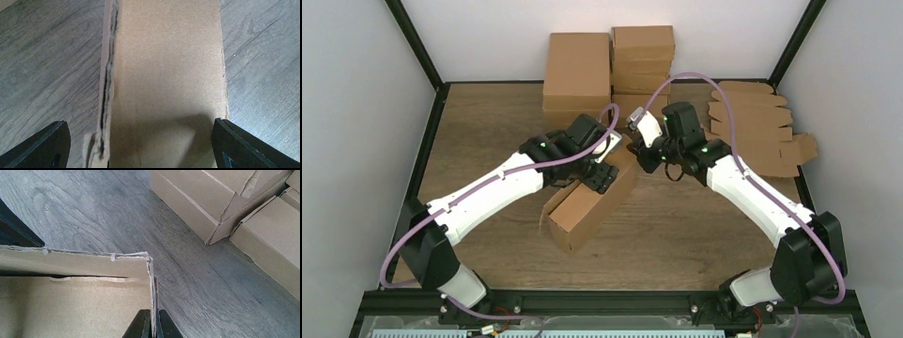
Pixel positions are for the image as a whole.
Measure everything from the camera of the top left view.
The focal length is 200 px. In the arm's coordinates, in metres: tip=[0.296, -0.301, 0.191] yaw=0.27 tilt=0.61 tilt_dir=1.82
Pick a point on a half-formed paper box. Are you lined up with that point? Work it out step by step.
Half-formed paper box: at (167, 53)
Going straight down, the gripper lands at: (141, 131)
Gap right in the picture ≈ 0.014 m
Gap up in the picture ≈ 0.039 m
Picture right, in the arm's axes = (cos(yaw), sin(yaw)) = (cos(0.27), sin(0.27)) = (0.964, 0.267)
Picture up, in the arm's axes = (-sin(yaw), cos(yaw)) = (-0.267, 0.964)
Move = gap right × picture right + gap up × picture up = 0.014 × (0.964, 0.267) + 0.039 × (-0.267, 0.964) = (0.003, 0.041) m
Target = tip + move = (0.296, -0.301) + (0.003, 0.041) = (0.299, -0.260) m
Length of the move = √(0.003² + 0.041²) = 0.041 m
Lined up (within 0.02 m)? 0.041 ≥ 0.02, so no
